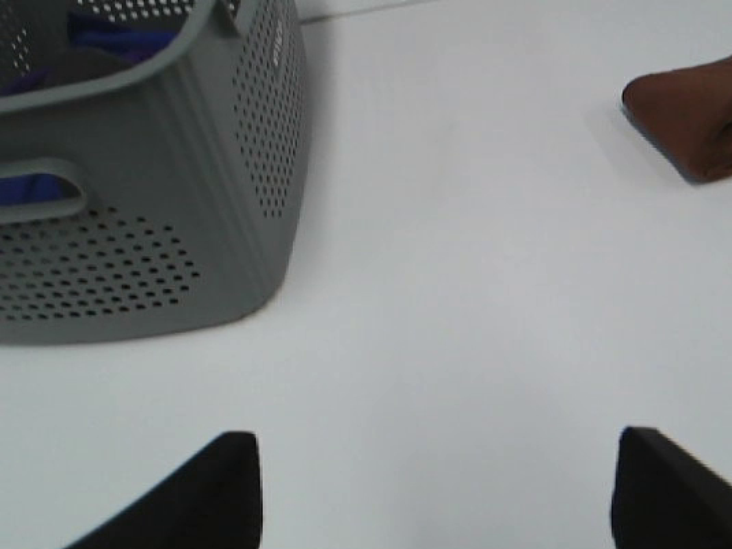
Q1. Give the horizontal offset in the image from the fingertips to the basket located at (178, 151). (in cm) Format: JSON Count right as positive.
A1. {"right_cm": -12.4}

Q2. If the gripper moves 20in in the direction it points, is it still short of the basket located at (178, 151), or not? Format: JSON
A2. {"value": false}

